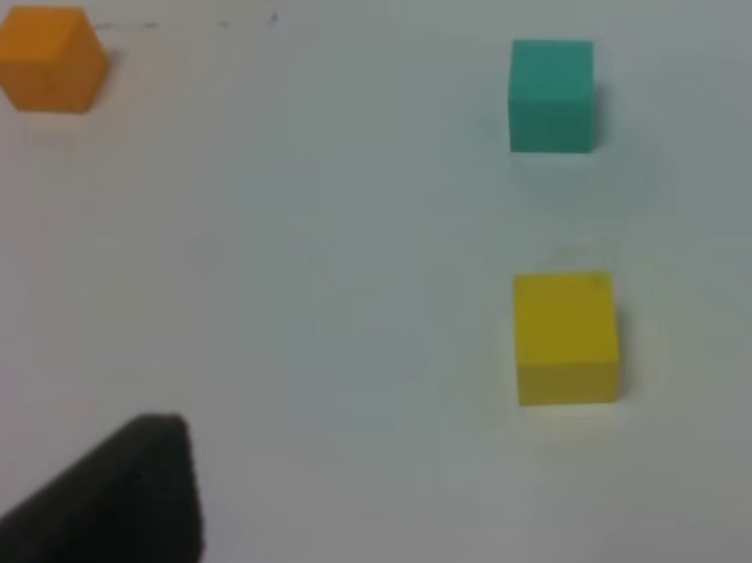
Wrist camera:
For the gripper to line itself up with the orange cube at x=50, y=58, does it need to move left or right?

left

which is further from the gripper's fingertips, the teal cube at x=553, y=95 or the yellow cube at x=565, y=335? give the object's name.

teal cube

In the image, is the orange cube at x=50, y=58 up or down from the yellow cube at x=565, y=335?

up

